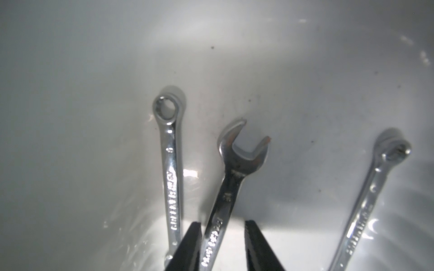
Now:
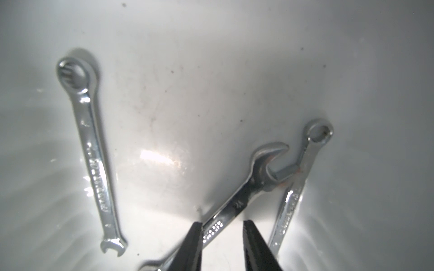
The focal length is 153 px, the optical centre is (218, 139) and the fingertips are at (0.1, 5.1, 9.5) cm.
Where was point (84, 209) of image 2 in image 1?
[156, 226]
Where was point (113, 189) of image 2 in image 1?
[183, 207]
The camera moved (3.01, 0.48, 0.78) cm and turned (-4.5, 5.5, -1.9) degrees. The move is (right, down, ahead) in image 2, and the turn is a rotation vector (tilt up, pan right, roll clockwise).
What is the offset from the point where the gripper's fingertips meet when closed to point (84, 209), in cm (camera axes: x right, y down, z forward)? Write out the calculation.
In image 1: (156, 226)
Lens distortion: small
Corrected for the turn = (156, 226) rotated by (4.5, -5.5, 1.9) degrees = (138, 212)
Disparity in x = 138 − 84 = 54 px
Pixels from centre = 138 − 218 = -80 px
Depth = (focal length × move right − pixels from centre × move ahead) ÷ disparity = (153 × 3.01 − (-80) × 0.78) ÷ 54 = (460.53 − (-62.4)) ÷ 54 = 522.93 ÷ 54 = 9.7 cm
Right of the camera ≈ -8.5 cm
Down from the camera ≈ 4.1 cm
Offset = (right, down, depth) − fingertips = (-8.5, 4.1, 9.7) − (0.1, 5.1, 9.5) = (-8.6, -1.0, 0.2) cm
Between the fingers? no
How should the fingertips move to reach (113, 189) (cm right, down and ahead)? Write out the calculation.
In image 1: (183, 207)
Lens distortion: small
Corrected for the turn = (183, 207) rotated by (4.5, -5.5, 1.9) degrees = (166, 193)
Disparity in x = 166 − 113 = 53 px
Pixels from centre = 166 − 218 = -52 px
Depth = (focal length × move right − pixels from centre × move ahead) ÷ disparity = (153 × 3.01 − (-52) × 0.78) ÷ 53 = (460.53 − (-40.56)) ÷ 53 = 501.09 ÷ 53 = 9.5 cm
Right of the camera ≈ -6.5 cm
Down from the camera ≈ 2.9 cm
Offset = (right, down, depth) − fingertips = (-6.5, 2.9, 9.5) − (0.1, 5.1, 9.5) = (-6.6, -2.2, 0.0) cm
Between the fingers? no
